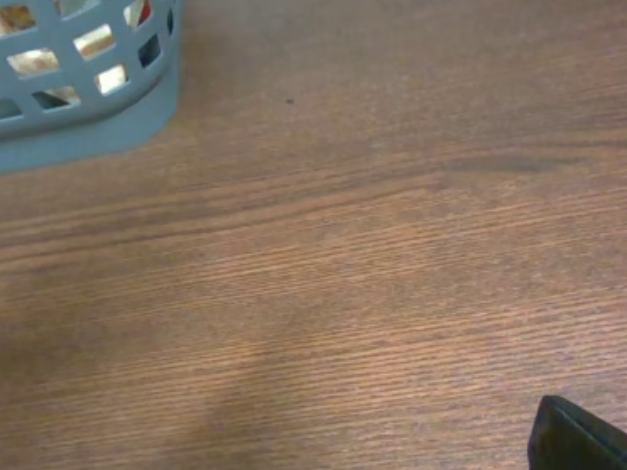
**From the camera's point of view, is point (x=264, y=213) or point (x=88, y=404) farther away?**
point (x=264, y=213)

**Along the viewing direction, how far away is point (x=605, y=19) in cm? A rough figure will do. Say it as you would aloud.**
thirty-two centimetres

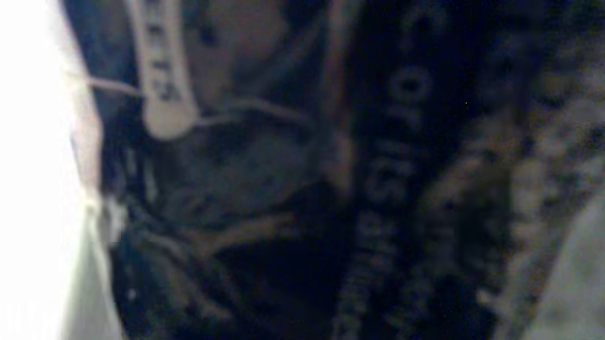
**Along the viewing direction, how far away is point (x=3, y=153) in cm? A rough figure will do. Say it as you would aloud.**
eighteen centimetres

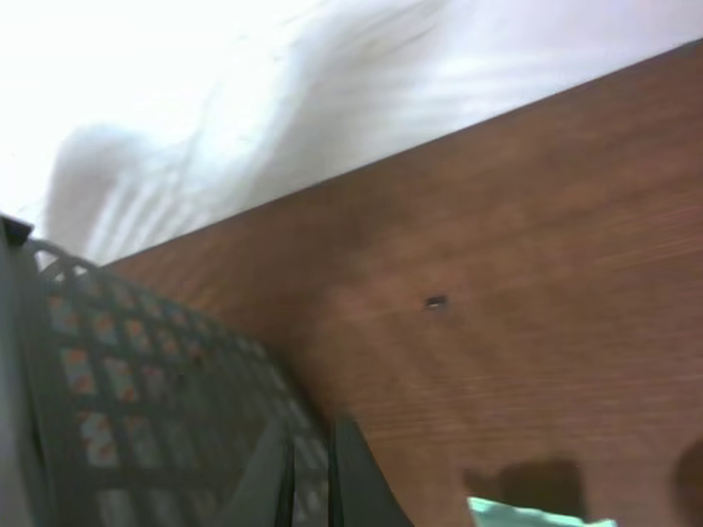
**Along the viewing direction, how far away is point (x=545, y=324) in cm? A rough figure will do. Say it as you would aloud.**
thirty-four centimetres

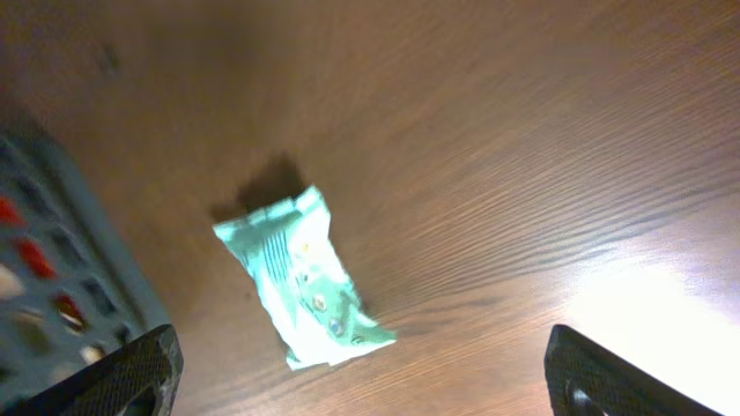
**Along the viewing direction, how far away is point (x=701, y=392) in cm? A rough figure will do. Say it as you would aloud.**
twenty-five centimetres

